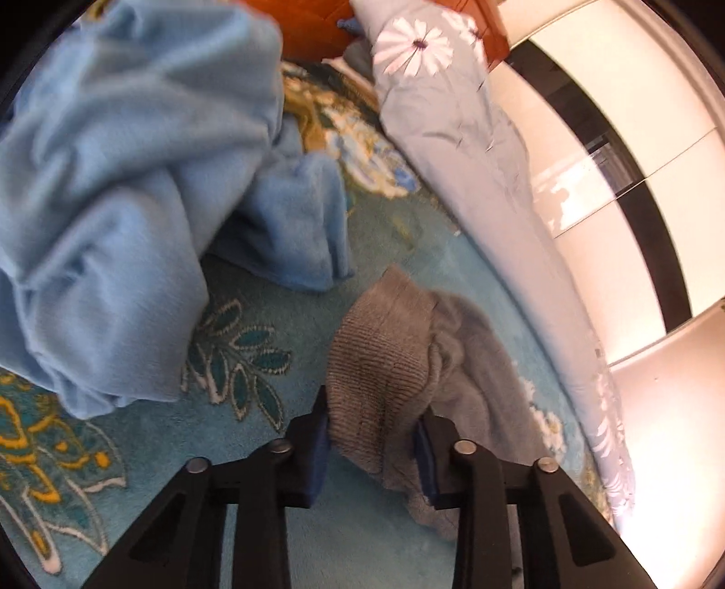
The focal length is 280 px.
- From the camera, how far is pixel (568,121)? Round it. Answer in a sentence.
- The distance between the lens and pixel (568,121) is 1.05 m.
- Is pixel (288,434) more distant from the camera than 0.06 m?
- yes
- From the camera's point of view, which is nearer: pixel (442,455) or pixel (389,379)? Answer in a sentence.
- Of pixel (442,455) and pixel (389,379), nearest the camera position is pixel (442,455).
- is pixel (222,119) nearer to camera compared to pixel (355,442)
- yes
- Between pixel (389,379) and pixel (568,121), how far is it? Round it. Answer in a sentence.
- Measured in 3D, the distance from pixel (568,121) to pixel (389,379) is 1.83 m.
- How far do you reckon pixel (262,257) is from pixel (355,442)? Round it. Answer in a sentence.
- Taking depth into account, pixel (262,257) and pixel (355,442) are 0.11 m apart.
- Give the 3D distance separating pixel (222,119) and pixel (288,434). Round it. Answer in a sentence.
- Pixel (288,434) lies at a distance from pixel (222,119) of about 0.11 m.
